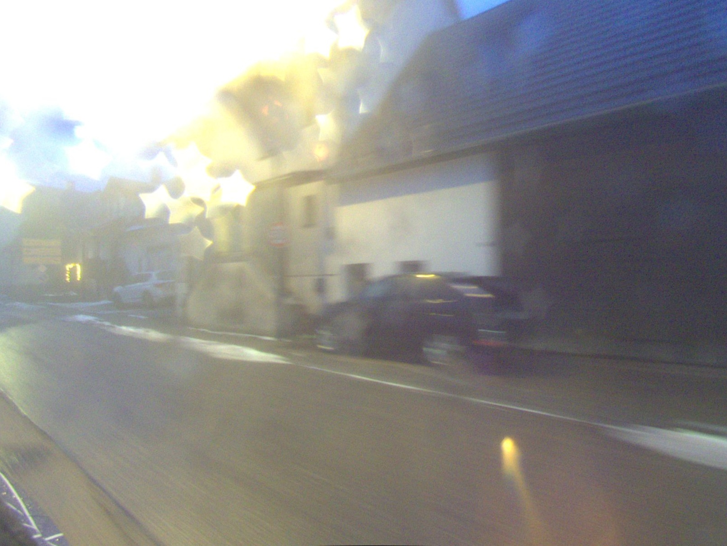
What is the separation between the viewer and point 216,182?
15.3 meters

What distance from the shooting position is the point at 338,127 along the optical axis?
148cm

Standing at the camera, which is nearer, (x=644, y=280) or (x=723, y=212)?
(x=723, y=212)

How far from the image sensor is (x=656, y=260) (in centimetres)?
686

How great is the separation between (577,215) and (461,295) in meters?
2.75

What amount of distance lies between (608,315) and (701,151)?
270 cm

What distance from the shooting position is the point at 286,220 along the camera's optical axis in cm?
1061

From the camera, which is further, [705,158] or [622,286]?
[622,286]

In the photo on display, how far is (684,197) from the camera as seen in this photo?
21.7 feet

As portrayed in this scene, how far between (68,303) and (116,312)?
407 inches

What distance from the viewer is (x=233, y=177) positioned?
47.9ft

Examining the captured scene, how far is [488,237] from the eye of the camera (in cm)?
890

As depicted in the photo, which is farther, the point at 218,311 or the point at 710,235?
the point at 218,311

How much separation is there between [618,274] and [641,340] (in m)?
1.05

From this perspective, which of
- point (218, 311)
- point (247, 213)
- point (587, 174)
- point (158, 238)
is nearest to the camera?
point (587, 174)

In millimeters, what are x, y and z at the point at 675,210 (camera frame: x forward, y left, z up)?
(6665, -4683, 912)

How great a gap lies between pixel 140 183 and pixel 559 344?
2827 cm

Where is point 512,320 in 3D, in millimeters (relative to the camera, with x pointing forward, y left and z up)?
(6729, -2234, -681)

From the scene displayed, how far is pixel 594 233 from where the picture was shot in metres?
7.43

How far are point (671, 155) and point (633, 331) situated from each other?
8.74 ft

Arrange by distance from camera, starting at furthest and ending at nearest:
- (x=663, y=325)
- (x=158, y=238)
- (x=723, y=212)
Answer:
(x=158, y=238) > (x=663, y=325) > (x=723, y=212)

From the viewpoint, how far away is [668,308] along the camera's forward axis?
22.2ft

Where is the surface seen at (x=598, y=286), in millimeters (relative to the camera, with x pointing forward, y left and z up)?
(7390, -3879, -217)
